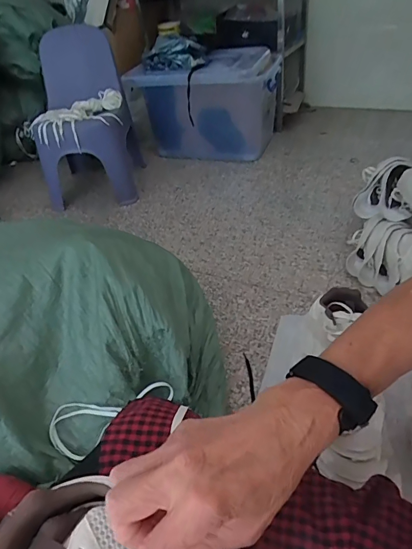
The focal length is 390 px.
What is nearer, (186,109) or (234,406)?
(234,406)

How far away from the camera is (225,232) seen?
4.410 feet

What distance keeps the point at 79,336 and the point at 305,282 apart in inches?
25.45

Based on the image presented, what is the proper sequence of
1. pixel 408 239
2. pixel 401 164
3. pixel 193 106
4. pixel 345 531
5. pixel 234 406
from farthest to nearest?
pixel 193 106, pixel 401 164, pixel 408 239, pixel 234 406, pixel 345 531

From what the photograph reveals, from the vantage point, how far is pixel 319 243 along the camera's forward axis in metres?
1.253

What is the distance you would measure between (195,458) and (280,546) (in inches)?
5.67

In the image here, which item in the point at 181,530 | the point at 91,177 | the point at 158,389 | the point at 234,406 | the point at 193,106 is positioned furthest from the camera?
the point at 91,177

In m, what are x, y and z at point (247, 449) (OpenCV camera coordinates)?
(0.027, 0.112, 0.253)

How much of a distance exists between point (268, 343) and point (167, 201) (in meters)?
0.803

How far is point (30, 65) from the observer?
1.816 metres

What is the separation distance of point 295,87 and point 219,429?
7.156 ft

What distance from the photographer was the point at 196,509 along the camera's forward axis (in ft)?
0.733

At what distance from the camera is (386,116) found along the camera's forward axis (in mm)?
1870

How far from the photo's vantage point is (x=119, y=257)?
805 millimetres

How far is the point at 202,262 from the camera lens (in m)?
1.245

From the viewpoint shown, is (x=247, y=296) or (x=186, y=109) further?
(x=186, y=109)

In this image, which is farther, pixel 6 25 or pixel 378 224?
pixel 6 25

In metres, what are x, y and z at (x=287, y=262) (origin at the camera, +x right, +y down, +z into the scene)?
(0.250, -0.037, 1.207)

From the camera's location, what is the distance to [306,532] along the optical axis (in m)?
0.318

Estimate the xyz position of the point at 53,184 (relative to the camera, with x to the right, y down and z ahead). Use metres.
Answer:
(-0.585, -0.344, 1.507)

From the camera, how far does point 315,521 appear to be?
0.326 metres

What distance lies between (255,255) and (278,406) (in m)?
0.981

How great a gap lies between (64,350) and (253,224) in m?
0.817
